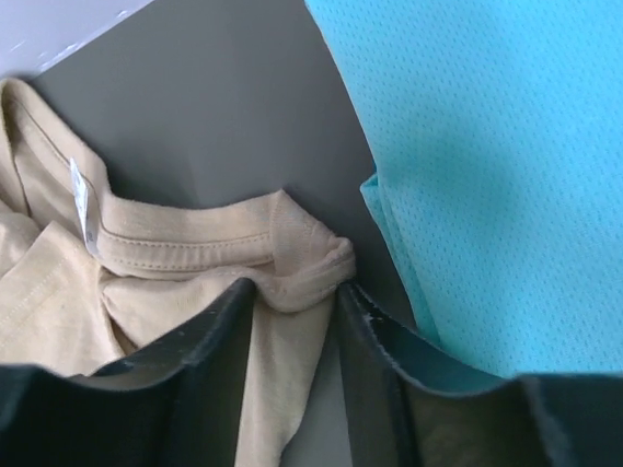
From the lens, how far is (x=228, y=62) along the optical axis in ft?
0.517

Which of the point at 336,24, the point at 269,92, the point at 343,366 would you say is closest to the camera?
the point at 336,24

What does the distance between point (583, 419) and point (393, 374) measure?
0.041 metres

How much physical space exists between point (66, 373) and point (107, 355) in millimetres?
24

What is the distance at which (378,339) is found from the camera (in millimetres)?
92

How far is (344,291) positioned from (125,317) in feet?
0.279

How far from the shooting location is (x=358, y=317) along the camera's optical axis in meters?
0.107

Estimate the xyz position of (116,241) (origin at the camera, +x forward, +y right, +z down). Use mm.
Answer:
(149, -68, 3)

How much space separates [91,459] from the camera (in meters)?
0.042

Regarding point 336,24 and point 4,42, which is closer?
point 336,24

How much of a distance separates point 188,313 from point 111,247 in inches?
1.40

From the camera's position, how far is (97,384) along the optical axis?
0.190ft

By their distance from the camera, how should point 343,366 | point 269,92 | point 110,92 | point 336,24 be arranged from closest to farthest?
point 336,24 < point 343,366 < point 269,92 < point 110,92

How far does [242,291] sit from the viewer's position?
0.415ft

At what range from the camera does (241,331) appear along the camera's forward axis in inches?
4.58

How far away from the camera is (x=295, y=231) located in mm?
142

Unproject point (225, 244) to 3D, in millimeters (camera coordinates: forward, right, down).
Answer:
(151, -30, 4)

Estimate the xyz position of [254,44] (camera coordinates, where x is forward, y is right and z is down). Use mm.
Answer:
(153, -21, -68)

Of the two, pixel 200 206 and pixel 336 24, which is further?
pixel 200 206

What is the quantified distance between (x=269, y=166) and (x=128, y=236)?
5.6 cm

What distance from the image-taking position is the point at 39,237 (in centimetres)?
17.1

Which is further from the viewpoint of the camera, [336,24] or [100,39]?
[100,39]
